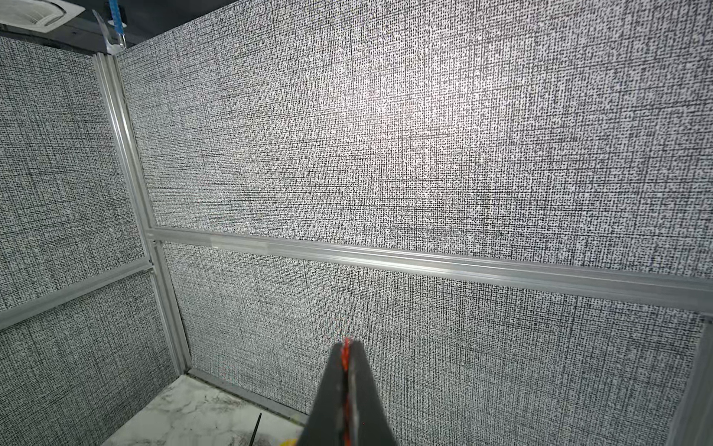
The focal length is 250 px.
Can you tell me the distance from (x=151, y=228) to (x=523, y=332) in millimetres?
995

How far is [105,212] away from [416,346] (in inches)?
35.15

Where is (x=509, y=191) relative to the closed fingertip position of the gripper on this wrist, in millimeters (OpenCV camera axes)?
(249, -86, 289)

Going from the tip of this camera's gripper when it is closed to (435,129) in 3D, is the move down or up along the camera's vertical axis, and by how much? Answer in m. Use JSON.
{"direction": "up", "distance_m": 0.184}

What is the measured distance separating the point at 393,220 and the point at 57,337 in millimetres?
885

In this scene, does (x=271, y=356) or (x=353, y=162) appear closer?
(x=353, y=162)

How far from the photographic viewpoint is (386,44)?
413mm

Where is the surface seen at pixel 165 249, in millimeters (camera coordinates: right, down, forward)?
(-589, 100, 805)

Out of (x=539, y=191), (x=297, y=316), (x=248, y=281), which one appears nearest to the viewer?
(x=539, y=191)

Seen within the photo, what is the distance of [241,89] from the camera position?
0.549 metres

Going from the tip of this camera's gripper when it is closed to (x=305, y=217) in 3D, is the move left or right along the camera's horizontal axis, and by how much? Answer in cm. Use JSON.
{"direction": "left", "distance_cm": 9.4}

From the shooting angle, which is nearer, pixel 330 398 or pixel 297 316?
pixel 330 398

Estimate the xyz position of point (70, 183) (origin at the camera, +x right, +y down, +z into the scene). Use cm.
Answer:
(-71.7, -8.0, 64.2)

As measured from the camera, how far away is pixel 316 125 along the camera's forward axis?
1.625 feet

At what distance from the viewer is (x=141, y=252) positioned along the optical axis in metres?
0.792

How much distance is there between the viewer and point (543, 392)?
1.426 ft

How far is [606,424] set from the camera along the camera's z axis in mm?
402

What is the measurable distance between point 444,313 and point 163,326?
36.29 inches

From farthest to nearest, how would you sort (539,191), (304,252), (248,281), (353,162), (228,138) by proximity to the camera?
(248,281), (228,138), (304,252), (353,162), (539,191)

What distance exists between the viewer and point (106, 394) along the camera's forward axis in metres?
0.728

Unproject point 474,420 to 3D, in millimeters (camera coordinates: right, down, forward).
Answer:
(255, 381, 499)

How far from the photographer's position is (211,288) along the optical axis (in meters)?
0.758

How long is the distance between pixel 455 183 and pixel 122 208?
91.5cm

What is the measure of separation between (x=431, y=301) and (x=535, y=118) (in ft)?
1.070

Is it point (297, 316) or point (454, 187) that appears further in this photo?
point (297, 316)

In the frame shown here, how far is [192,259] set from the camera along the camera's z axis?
0.763 m

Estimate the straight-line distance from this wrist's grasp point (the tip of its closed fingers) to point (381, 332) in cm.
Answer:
48.8
